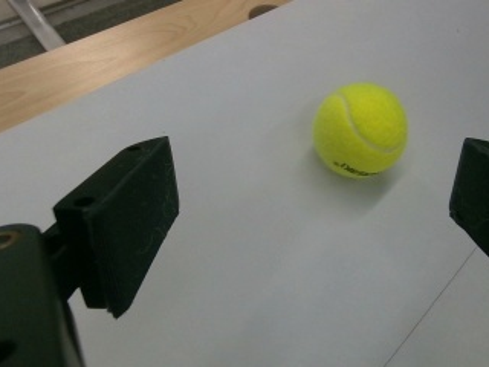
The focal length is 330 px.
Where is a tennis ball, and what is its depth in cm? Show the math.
Location: (359, 123)
Edge pixels: (360, 83), (360, 178)
Size in the image = 178 − 83 = 95 px
True size ≈ 6.3 cm
Distance from the camera = focal length × true size ÷ size in the image = 330 × 6.3 ÷ 95 = 21.9 cm
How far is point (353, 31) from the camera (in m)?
0.355
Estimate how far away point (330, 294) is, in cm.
20.4
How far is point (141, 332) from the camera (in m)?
0.182
